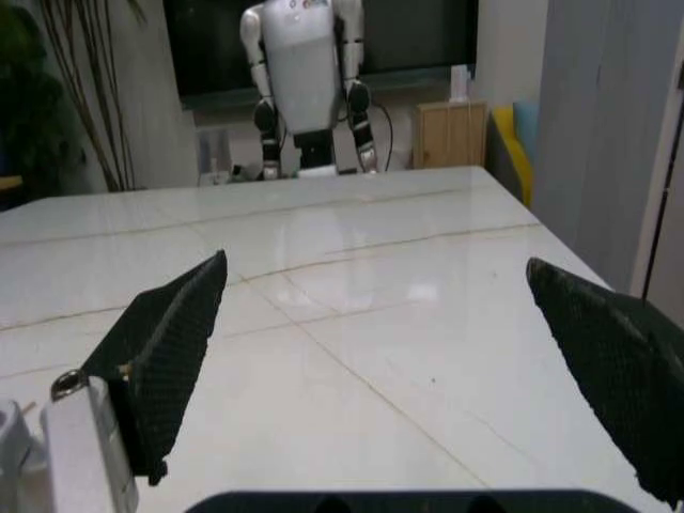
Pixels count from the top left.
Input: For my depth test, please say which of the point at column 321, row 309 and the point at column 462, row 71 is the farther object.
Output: point at column 462, row 71
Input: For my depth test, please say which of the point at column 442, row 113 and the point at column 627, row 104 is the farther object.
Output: point at column 442, row 113
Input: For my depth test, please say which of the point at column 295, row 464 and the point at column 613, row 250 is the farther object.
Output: point at column 613, row 250
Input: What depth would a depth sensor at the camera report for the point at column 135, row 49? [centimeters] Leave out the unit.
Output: 237.9
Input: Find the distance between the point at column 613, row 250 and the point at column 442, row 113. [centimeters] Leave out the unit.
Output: 123.2
